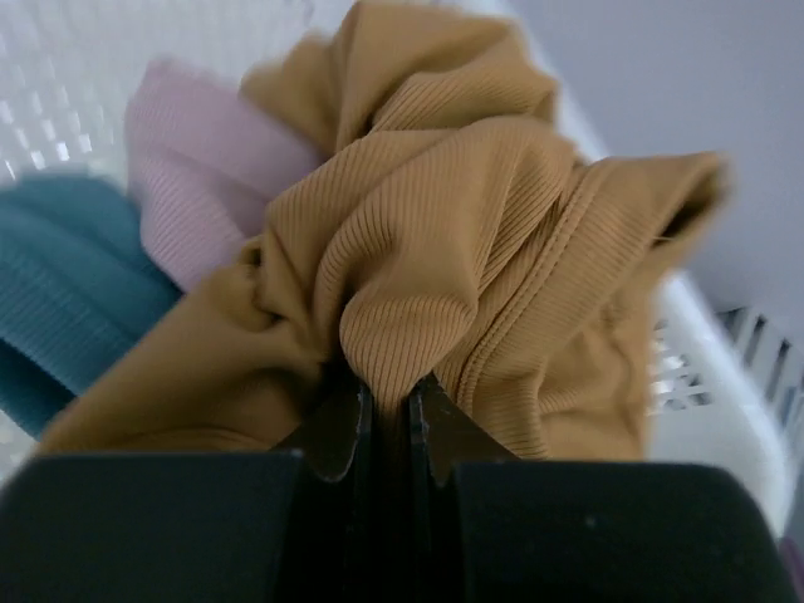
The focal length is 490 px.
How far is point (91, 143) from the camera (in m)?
0.220
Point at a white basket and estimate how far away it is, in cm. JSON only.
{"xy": [73, 55], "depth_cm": 19.1}
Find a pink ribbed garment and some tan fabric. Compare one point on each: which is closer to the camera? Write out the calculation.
Pink ribbed garment: at (210, 157), depth ≈ 14.4 cm
Tan fabric: at (454, 245), depth ≈ 10.2 cm
Depths: 10.2 < 14.4
Closer: tan fabric
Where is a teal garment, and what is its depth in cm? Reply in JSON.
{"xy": [82, 289], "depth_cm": 11.7}
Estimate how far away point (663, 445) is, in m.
0.258
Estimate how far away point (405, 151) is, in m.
0.105
